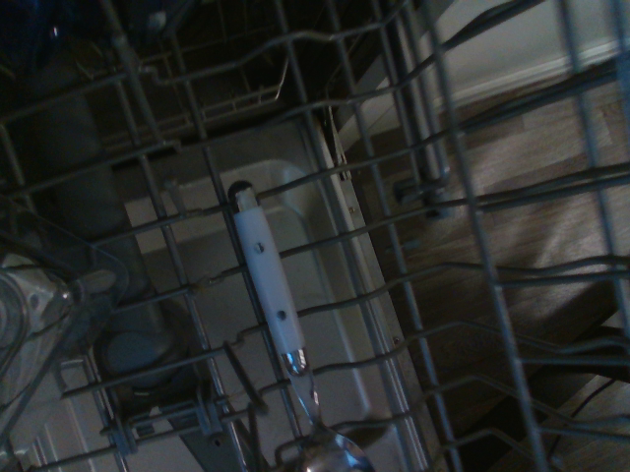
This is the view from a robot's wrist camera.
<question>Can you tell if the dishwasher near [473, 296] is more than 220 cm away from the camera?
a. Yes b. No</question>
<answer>b</answer>
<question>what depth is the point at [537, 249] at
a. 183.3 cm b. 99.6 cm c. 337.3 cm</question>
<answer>b</answer>
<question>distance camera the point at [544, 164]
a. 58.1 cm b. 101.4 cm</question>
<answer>b</answer>
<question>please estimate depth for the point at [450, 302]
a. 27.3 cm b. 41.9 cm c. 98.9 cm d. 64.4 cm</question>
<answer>c</answer>
